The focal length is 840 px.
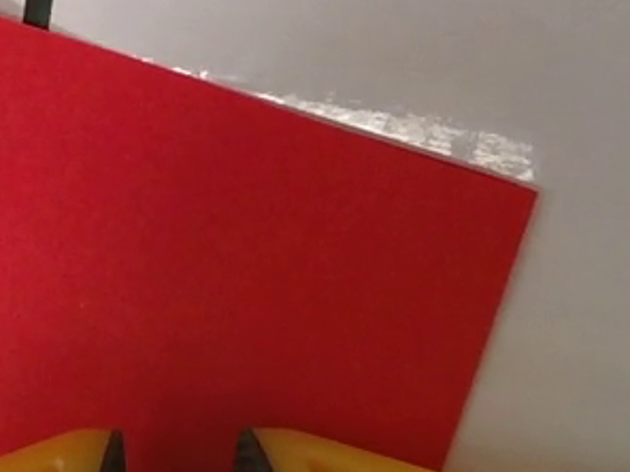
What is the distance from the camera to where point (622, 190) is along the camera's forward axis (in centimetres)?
8.0

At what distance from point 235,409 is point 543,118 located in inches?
1.73

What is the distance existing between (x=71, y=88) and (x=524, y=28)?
48 mm

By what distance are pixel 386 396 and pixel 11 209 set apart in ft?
0.155

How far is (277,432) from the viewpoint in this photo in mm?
87

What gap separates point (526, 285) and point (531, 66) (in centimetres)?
2.0

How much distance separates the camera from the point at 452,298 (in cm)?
8.6

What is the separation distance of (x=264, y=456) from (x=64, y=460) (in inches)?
0.76

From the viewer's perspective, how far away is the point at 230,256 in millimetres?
91

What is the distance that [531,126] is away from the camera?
0.081 m

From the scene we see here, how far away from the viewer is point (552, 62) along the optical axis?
0.261 ft

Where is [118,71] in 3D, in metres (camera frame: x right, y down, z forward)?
(-0.022, -0.018, 0.090)

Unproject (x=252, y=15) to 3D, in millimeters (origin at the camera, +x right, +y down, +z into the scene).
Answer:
(-7, -23, 87)

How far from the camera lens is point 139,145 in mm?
91

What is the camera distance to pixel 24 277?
0.318ft

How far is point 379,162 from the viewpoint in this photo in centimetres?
8.5

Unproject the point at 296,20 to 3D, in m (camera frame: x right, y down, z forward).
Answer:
(-0.002, -0.022, 0.086)
